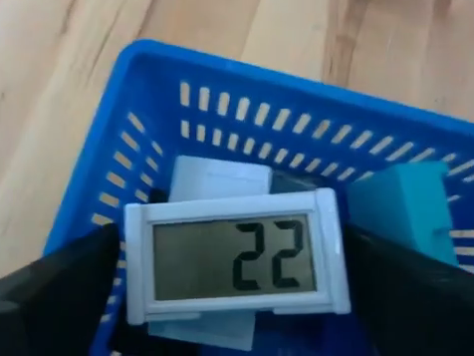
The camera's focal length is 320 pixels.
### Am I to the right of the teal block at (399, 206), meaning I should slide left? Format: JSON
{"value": false}

